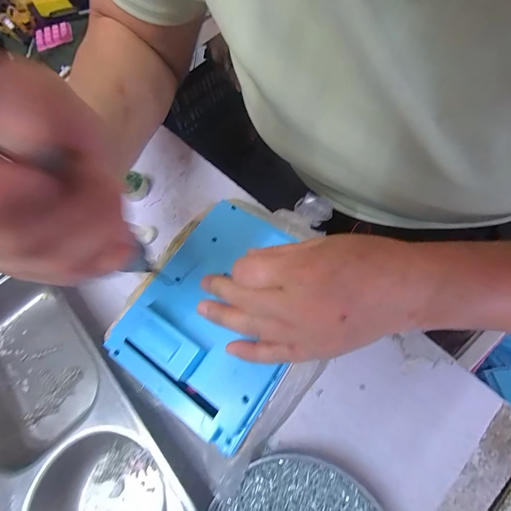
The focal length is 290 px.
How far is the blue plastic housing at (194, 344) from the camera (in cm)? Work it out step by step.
Endpoints: (282, 228), (163, 404)
True size ≈ 16.4 cm
Size in the image = √((282 − 163)² + (404 − 228)²) = 212 px
Depth = focal length × true size ÷ size in the image = 290 × 16.4 ÷ 212 = 22.4 cm
